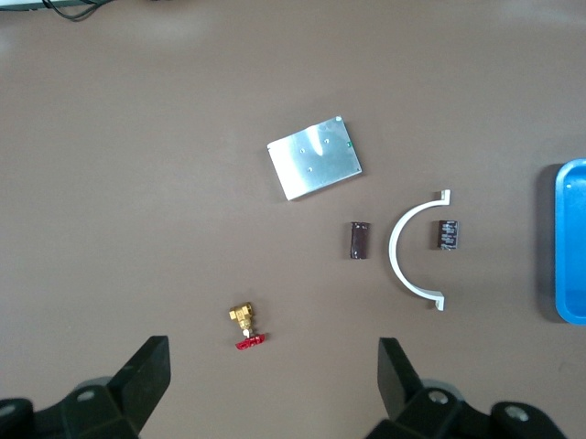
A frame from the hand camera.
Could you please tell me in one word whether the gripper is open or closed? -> Open
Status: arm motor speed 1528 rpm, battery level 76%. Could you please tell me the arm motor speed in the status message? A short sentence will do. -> The arm motor speed is 1528 rpm.
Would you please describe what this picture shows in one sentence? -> Two black gripper fingers are seen above a plain brownish-grey surface holding a shiny metal plate, a curved white handle-like piece, two small dark cylinders, a brass fitting with a red handle, and part of a blue tray.
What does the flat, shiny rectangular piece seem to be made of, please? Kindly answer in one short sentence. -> It seems to be made of metal.
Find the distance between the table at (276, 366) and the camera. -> Close to 25.1in.
